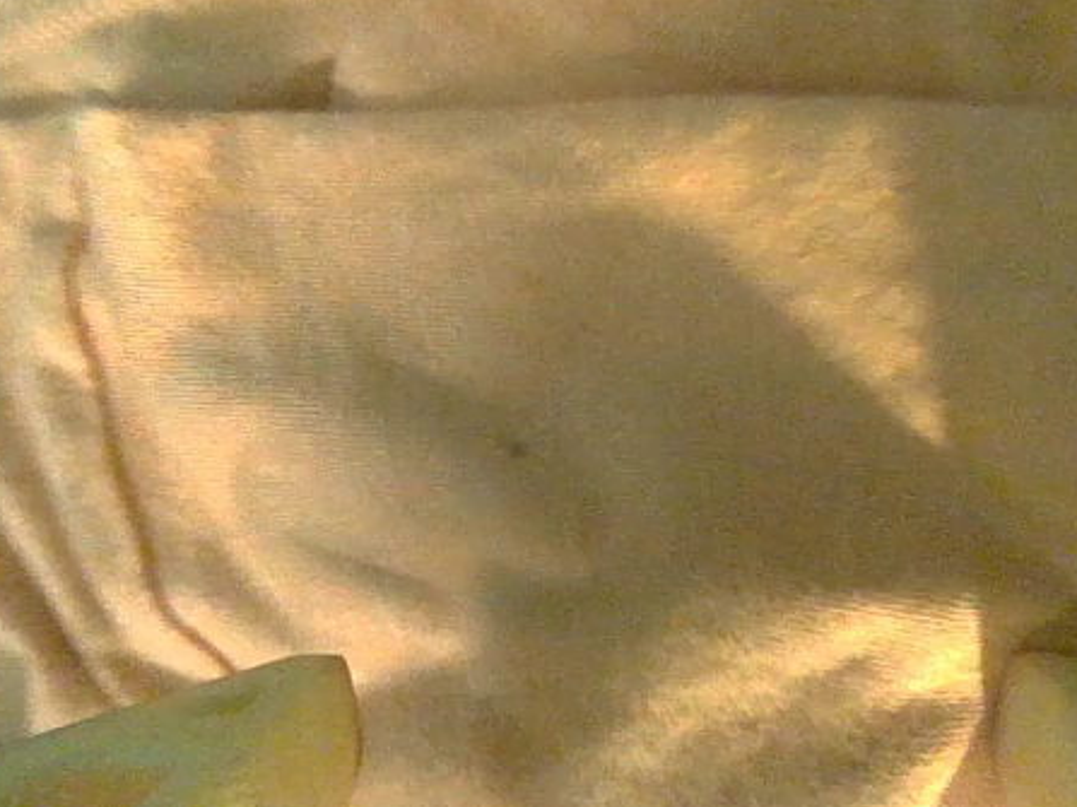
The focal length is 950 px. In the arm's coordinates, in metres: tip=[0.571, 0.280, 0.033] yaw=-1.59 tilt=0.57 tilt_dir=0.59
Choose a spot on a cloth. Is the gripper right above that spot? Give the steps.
Cloth: pixel (663, 258)
Spot straight below the gripper: (704, 674)
Offset right in the picture ~ -0.003 m
Offset up in the picture ~ 0.044 m
Picture right, in the arm's axes = (cos(yaw), sin(yaw)) = (cos(-1.59), sin(-1.59)) = (-0.019, -1.000)
Picture up, in the arm's axes = (-sin(yaw), cos(yaw)) = (1.000, -0.019)
Move = offset right * picture right + offset up * picture up = -0.003 * (-0.019, -1.000) + 0.044 * (1.000, -0.019) = (0.044, 0.002) m
New position = tip + move = (0.571, 0.280) + (0.044, 0.002) = (0.615, 0.282) m
Length of the move = sqrt(0.044**2 + 0.002**2) = 0.044 m
Lined up (within 0.02 m)? 0.044 >= 0.02, so no
